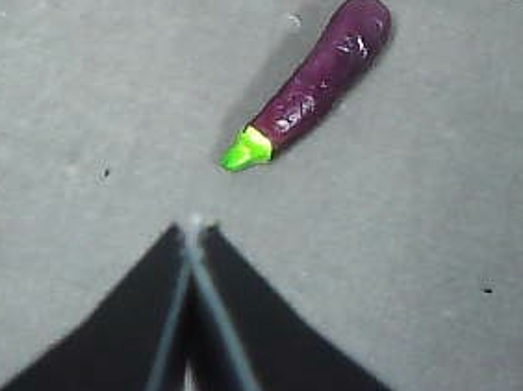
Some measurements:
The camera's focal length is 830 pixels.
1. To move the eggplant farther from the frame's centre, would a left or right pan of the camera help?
left
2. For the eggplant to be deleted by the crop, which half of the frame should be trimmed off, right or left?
right
